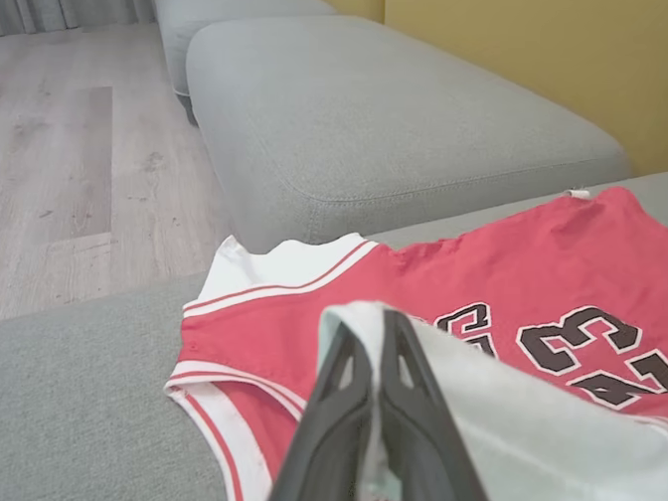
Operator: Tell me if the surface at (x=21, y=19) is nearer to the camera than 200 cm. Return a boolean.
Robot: false
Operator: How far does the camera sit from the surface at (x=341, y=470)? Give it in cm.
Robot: ~6.7 cm
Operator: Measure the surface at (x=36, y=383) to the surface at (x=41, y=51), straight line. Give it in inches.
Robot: ~114.2 in
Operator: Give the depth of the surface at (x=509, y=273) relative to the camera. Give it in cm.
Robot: ~36.7 cm
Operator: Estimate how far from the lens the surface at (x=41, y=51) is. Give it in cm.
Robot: ~264.6 cm
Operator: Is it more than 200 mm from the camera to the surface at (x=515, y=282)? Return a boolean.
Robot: true
